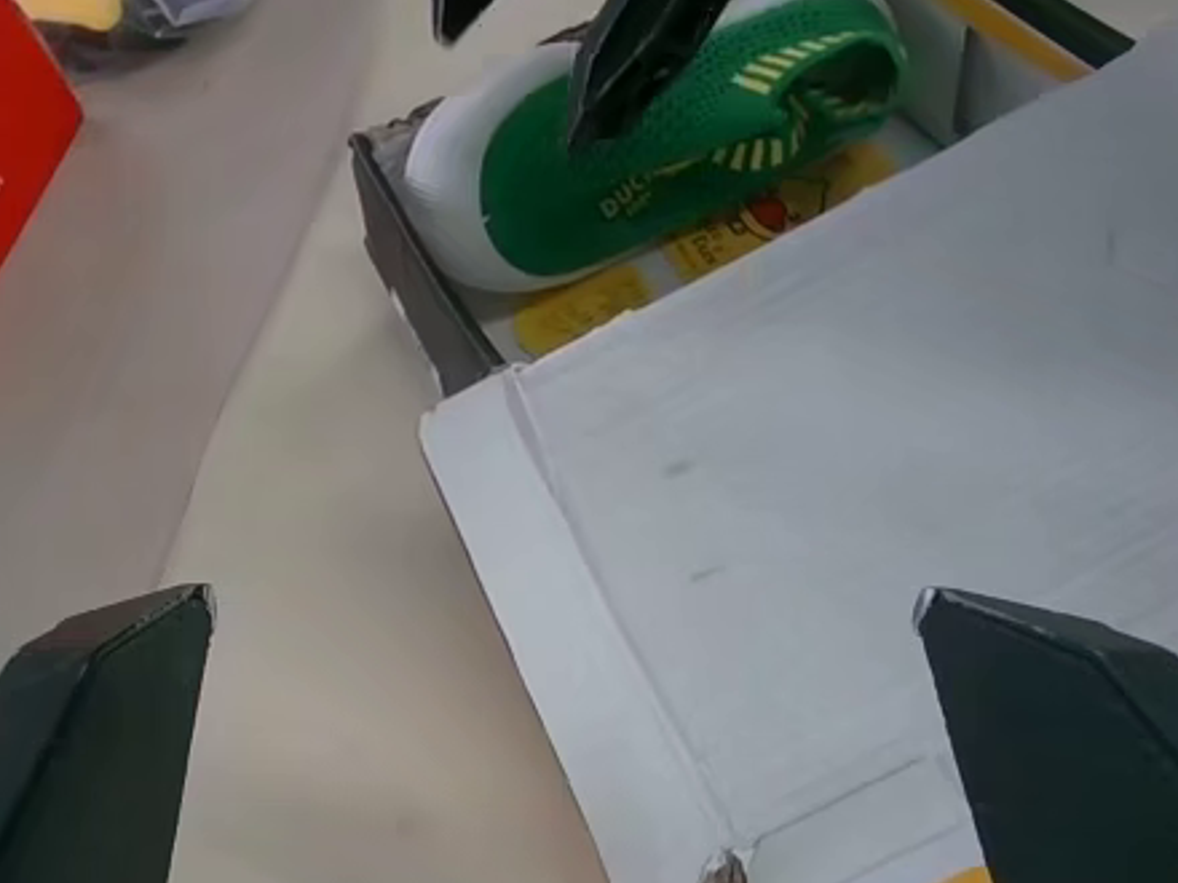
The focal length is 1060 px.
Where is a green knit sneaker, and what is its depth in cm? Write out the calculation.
Pixel: (793, 73)
Edges: (419, 225), (888, 13)
Size in the image = √((888 - 419)² + (225 - 13)²) = 515 px
True size ≈ 13.6 cm
Depth = focal length · true size / size in the image = 1060 · 13.6 / 515 = 28.0 cm
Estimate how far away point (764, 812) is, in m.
0.202
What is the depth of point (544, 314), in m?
0.297
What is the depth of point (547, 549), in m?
0.220
